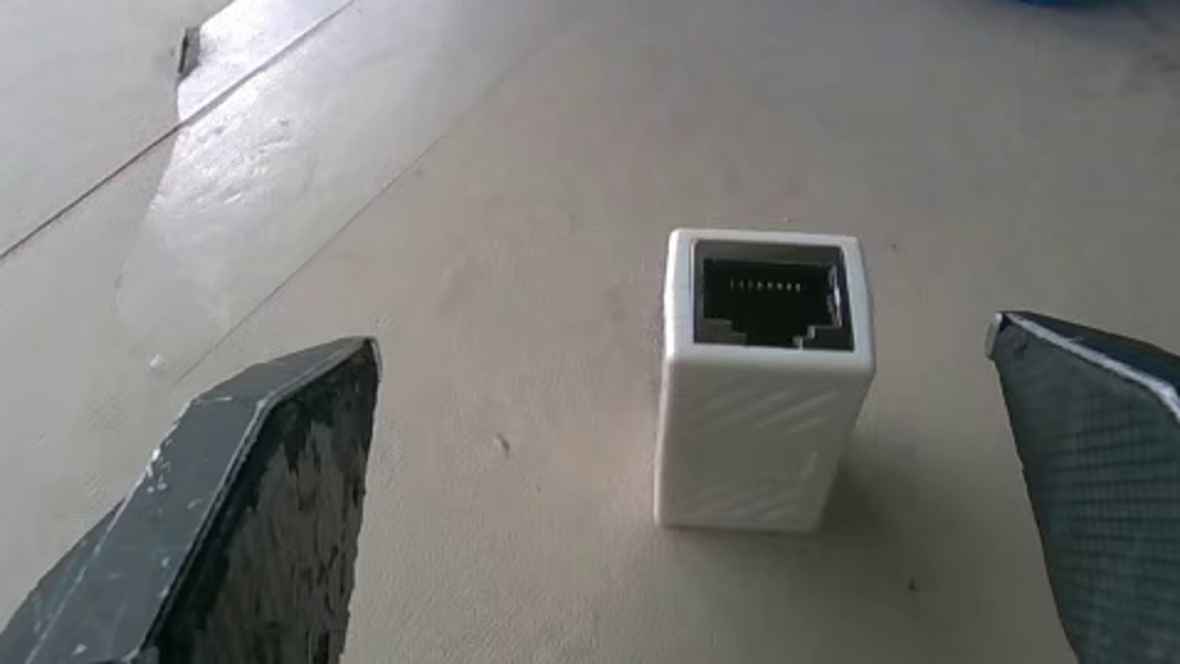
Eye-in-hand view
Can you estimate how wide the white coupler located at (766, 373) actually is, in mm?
21mm

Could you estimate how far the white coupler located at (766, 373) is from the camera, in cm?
9.9cm

